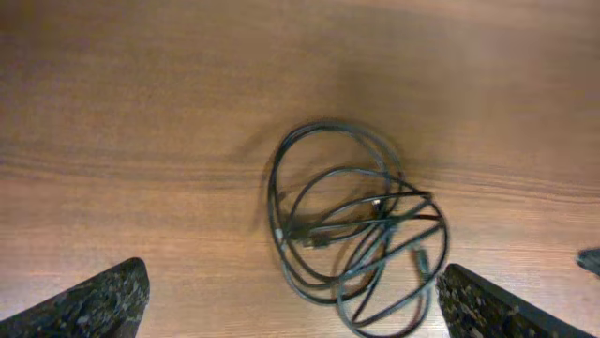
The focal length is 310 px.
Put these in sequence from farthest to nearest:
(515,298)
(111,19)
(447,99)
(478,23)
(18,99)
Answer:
(478,23), (447,99), (111,19), (18,99), (515,298)

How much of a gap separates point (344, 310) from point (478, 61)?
406mm

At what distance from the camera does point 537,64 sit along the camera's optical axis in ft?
1.55

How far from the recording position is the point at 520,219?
1.403 feet

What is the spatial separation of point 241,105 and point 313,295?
9.93 inches

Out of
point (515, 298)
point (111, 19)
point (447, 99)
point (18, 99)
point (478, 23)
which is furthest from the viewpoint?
point (478, 23)

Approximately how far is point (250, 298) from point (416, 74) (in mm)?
373

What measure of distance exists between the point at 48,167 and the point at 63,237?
8.1 centimetres

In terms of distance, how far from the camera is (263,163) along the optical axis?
15.09 inches

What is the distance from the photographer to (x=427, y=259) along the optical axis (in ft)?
1.31

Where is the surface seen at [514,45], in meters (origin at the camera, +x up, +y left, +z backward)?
(0.193, -0.333, -0.470)

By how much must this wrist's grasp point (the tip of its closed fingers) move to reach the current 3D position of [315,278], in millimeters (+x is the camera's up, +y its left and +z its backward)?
(-99, -19, -277)

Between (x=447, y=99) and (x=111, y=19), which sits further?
(x=447, y=99)

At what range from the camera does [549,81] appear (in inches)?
18.52

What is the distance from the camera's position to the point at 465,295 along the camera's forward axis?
3.32 inches

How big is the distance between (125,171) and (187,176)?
72mm

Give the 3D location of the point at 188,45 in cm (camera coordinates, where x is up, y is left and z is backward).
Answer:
(16.0, 14.4, -39.0)

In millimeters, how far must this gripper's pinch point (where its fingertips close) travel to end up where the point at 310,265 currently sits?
291

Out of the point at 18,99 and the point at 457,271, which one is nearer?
the point at 457,271

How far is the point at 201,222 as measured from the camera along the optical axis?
36.2 cm

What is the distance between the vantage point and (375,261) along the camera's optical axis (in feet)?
1.25

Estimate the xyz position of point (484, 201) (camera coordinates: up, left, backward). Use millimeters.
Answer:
(-44, -256, -423)

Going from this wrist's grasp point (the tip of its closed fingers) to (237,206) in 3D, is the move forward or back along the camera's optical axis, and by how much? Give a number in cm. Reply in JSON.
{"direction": "forward", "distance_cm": 27.5}

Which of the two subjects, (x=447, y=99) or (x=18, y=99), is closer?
(x=18, y=99)

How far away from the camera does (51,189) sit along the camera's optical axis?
13.44 inches

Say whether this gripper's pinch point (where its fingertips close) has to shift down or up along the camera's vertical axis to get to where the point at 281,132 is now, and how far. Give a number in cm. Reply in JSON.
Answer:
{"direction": "up", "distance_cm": 8.1}

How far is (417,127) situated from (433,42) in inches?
5.32
